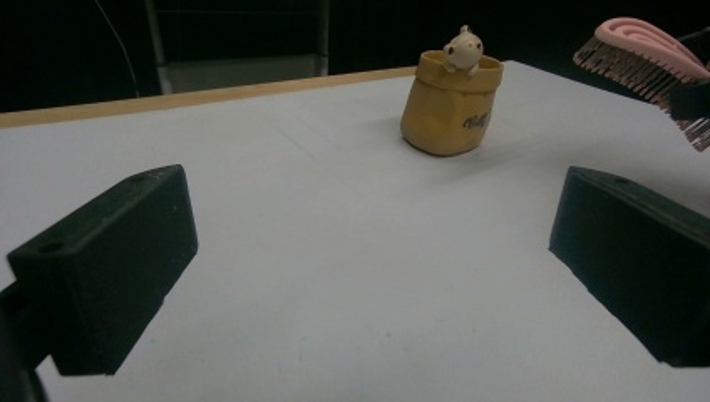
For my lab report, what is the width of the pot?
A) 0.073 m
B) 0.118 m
A
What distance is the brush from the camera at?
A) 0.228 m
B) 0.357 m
A
